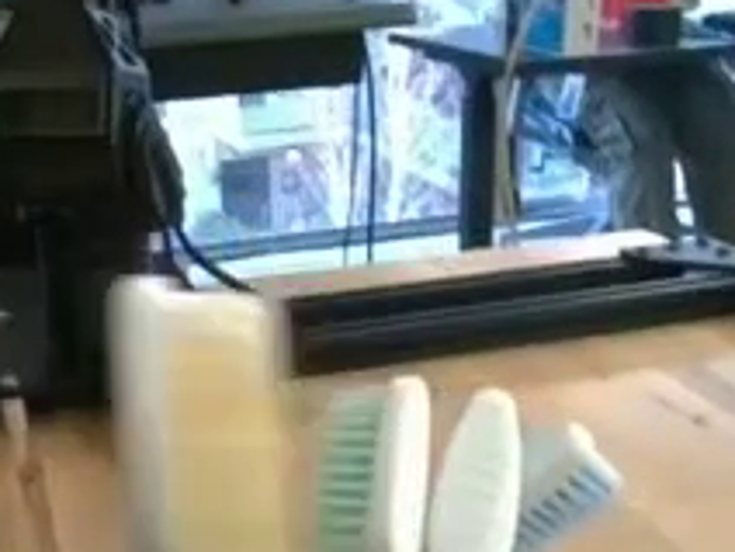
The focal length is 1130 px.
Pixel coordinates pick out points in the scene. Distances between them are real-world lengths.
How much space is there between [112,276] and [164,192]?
0.160 ft

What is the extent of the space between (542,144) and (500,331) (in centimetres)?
266.9

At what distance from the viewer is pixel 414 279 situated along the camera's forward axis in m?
0.710

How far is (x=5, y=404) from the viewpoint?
529mm

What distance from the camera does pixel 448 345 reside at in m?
0.629

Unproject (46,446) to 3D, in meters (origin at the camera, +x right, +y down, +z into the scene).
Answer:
(-0.154, 0.081, 0.516)

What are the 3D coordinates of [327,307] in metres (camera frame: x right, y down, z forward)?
(-0.026, 0.019, 0.658)

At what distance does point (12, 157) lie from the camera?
51.7cm

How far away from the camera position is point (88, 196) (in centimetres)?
53.3

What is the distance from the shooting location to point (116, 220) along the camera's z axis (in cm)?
54.5

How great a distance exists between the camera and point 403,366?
61.6 centimetres

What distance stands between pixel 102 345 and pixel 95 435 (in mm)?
56

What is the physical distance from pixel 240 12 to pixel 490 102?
1798mm

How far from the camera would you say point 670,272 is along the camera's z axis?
716 millimetres

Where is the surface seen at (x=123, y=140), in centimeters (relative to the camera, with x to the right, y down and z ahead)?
(-11.7, -6.3, 52.6)

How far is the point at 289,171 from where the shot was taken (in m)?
3.377

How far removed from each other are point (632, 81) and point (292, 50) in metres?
2.045
